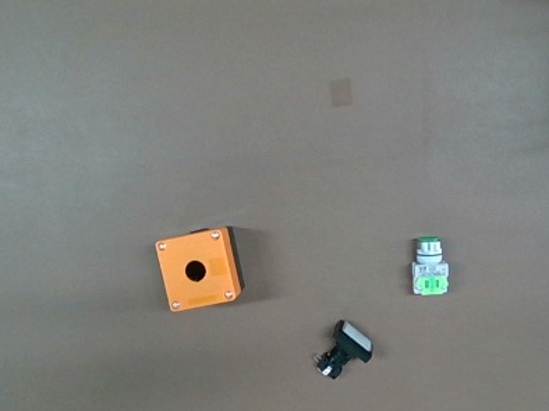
How wide is the orange box at (198, 262) where the fingers would close on it? I need it in mm.
=> 78
